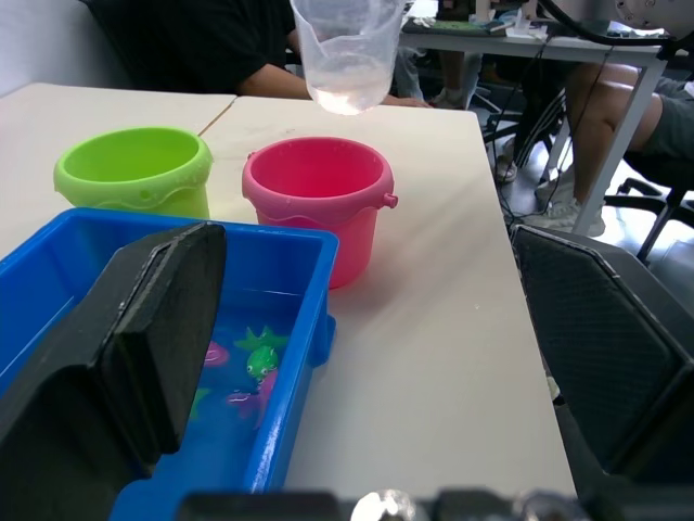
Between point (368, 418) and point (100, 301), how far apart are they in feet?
0.675

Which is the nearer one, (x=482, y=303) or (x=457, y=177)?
(x=482, y=303)

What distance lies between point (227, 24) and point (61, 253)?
2.362 ft

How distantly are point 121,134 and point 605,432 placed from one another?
396 millimetres

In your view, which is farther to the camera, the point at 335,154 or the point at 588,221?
the point at 588,221

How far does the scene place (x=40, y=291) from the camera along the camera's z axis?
0.862ft

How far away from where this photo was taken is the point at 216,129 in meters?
0.589

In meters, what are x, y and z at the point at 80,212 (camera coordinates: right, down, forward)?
(-0.179, -0.031, 0.286)

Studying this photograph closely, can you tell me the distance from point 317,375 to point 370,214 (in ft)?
0.382

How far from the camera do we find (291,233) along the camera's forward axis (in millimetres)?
263

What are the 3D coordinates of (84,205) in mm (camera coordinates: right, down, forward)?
(-183, -37, 296)

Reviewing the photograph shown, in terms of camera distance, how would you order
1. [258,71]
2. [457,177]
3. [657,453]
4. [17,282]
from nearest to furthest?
[657,453], [17,282], [457,177], [258,71]

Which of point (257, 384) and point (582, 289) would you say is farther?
point (257, 384)

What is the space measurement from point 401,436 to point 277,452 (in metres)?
0.095

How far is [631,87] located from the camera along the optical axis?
111.8 cm

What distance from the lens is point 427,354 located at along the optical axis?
28.4 centimetres

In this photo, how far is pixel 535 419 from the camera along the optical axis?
9.54 inches

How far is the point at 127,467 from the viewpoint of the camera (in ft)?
0.213

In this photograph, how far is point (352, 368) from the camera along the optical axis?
0.271 metres

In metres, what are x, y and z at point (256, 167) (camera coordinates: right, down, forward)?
(-0.068, -0.070, 0.326)

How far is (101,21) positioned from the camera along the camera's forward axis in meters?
0.824

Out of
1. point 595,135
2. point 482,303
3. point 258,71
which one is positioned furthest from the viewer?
point 595,135

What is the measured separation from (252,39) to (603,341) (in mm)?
957
